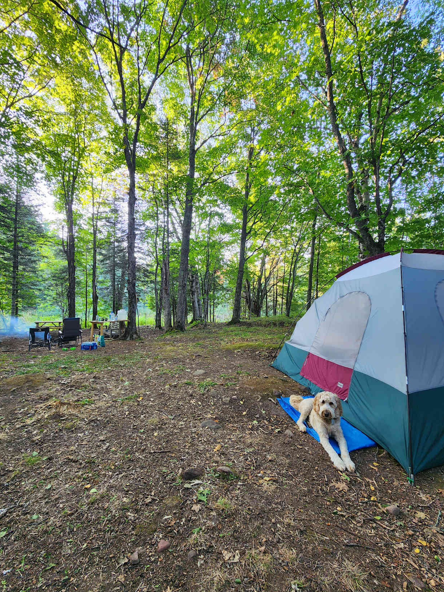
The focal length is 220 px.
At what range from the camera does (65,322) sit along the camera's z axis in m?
8.34

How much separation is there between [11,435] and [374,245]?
884 centimetres

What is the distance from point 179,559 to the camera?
5.63ft

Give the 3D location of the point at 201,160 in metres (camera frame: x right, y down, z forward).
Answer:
(-1.11, -7.52, 12.14)

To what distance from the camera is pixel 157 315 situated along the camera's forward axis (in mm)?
18700

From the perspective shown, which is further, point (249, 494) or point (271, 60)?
point (271, 60)

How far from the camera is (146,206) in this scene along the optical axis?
1752 centimetres

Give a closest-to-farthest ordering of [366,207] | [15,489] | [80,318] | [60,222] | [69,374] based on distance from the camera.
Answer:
[15,489], [69,374], [366,207], [80,318], [60,222]

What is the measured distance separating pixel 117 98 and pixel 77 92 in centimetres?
581

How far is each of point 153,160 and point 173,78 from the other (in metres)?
4.42

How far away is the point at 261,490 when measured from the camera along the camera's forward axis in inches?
92.2

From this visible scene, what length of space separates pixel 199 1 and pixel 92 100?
309 inches

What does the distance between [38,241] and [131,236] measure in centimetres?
1362

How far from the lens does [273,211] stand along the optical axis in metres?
14.2

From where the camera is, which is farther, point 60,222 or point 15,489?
point 60,222

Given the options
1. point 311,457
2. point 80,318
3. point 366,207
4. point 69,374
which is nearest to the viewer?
point 311,457

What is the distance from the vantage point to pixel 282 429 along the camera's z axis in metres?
3.42

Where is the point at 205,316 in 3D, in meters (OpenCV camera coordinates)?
(-1.35, 1.66, 18.22)

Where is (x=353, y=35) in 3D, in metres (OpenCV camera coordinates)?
(3.77, -7.46, 6.28)

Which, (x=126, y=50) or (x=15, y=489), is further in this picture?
(x=126, y=50)

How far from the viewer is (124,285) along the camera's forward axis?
69.1 feet

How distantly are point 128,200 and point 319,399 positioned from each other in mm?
9204

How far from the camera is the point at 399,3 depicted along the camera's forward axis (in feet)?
20.2
